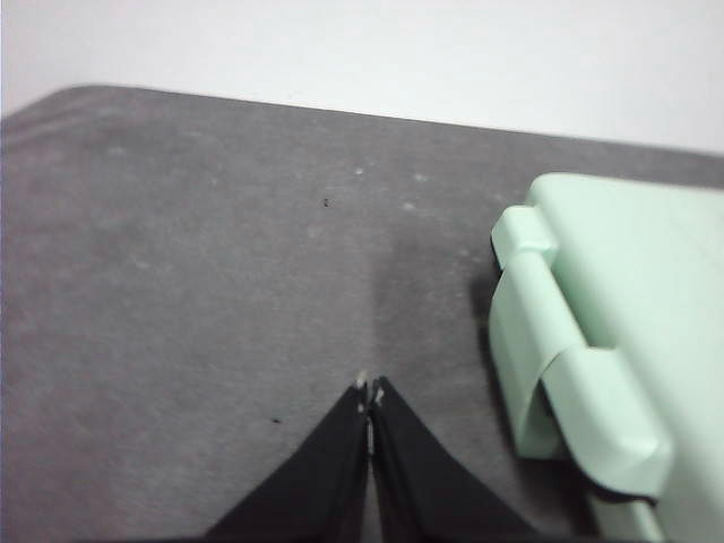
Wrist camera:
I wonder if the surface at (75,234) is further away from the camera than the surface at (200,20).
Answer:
No.
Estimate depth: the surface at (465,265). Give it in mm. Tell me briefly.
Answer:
Maybe 393 millimeters.
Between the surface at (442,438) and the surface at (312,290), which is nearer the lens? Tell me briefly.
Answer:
The closer one is the surface at (442,438).
